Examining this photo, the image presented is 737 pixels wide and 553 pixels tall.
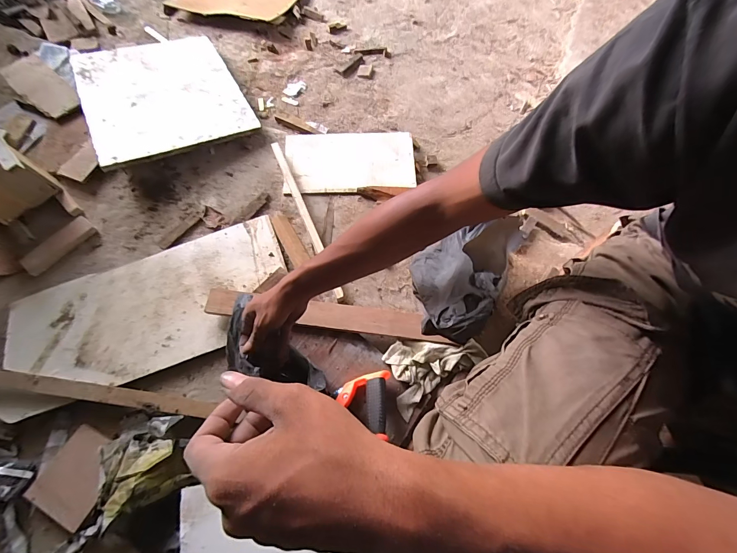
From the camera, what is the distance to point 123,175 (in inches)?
33.41

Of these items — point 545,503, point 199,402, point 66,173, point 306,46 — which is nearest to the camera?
point 545,503

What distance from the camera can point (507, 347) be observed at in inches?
11.74

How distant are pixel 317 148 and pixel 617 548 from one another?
2.983 feet

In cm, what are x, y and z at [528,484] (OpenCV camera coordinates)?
(8.0, 10.4, 17.0)

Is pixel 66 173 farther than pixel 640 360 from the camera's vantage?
Yes

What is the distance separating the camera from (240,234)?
2.580 ft

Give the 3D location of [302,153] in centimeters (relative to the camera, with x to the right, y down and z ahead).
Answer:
(-17.3, -32.3, 88.5)

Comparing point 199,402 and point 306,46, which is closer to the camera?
point 199,402

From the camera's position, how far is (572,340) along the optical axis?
0.277 m

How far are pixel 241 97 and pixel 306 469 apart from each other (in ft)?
3.322

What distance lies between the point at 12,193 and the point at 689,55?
112.8cm

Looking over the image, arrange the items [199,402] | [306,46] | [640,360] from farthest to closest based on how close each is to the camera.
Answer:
[306,46]
[199,402]
[640,360]

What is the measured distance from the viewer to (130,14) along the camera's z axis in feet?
3.844

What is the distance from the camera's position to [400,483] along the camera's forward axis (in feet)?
0.524

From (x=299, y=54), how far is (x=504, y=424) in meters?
1.253

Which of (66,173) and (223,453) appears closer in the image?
(223,453)

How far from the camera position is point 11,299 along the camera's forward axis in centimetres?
73.5

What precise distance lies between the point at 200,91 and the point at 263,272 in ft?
1.879

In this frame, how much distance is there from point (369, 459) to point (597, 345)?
0.697 feet

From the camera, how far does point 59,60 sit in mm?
999

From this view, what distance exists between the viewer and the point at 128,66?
94.0cm

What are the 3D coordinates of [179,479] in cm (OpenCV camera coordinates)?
(-31.6, 33.9, 58.3)
